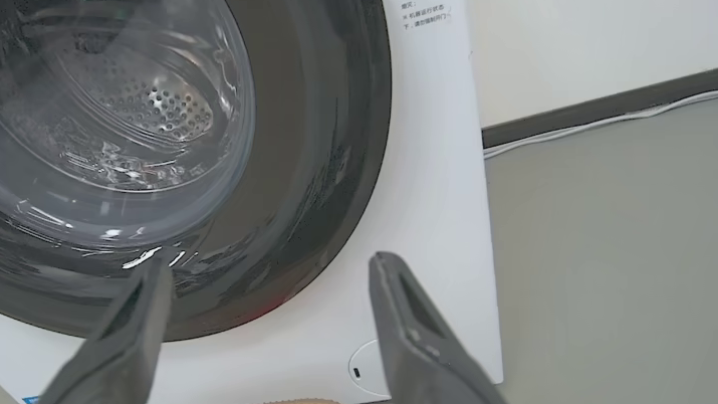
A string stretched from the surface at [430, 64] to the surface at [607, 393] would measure seventeen inches.
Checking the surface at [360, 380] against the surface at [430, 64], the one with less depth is the surface at [430, 64].
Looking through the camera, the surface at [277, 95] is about fourteen inches away.
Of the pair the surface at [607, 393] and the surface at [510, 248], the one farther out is the surface at [510, 248].
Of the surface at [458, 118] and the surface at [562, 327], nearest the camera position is the surface at [458, 118].
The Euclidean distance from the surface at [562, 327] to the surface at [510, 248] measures six inches.
